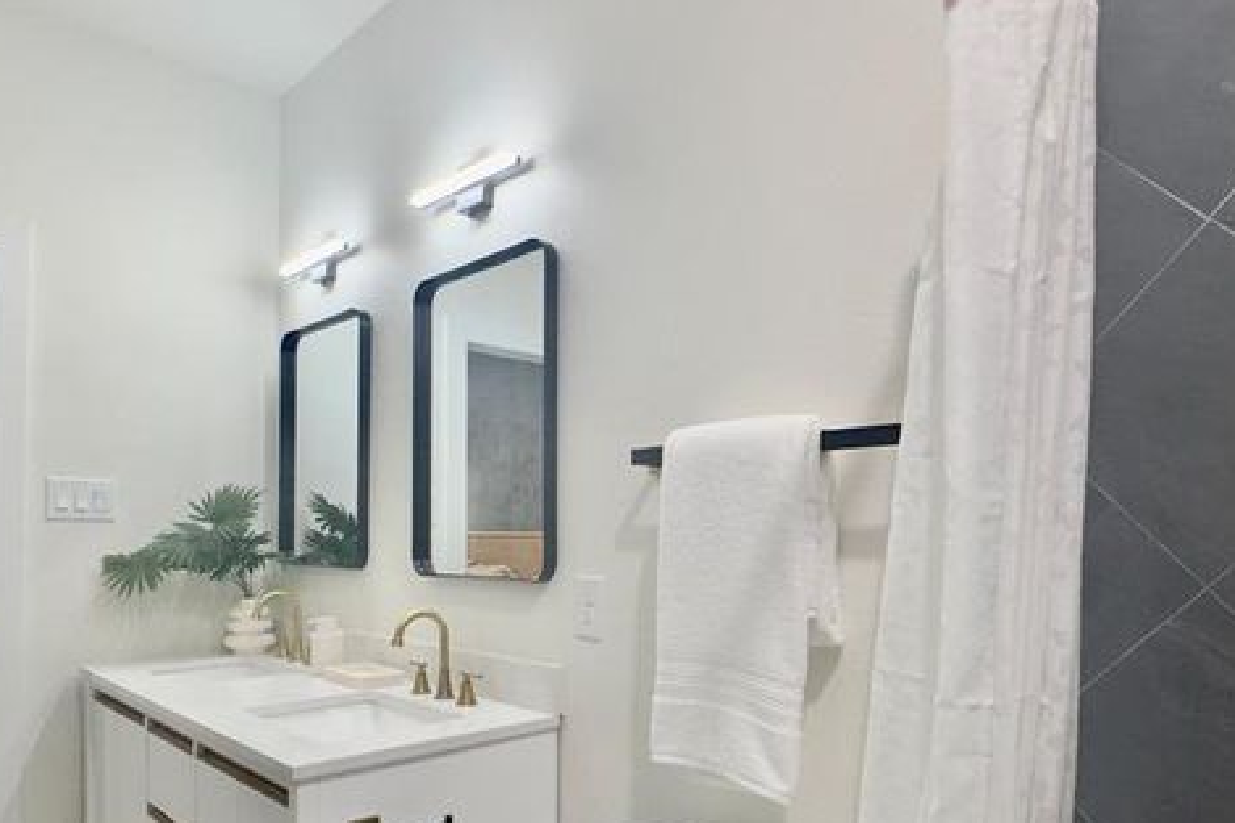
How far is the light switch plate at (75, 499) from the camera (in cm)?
244.9
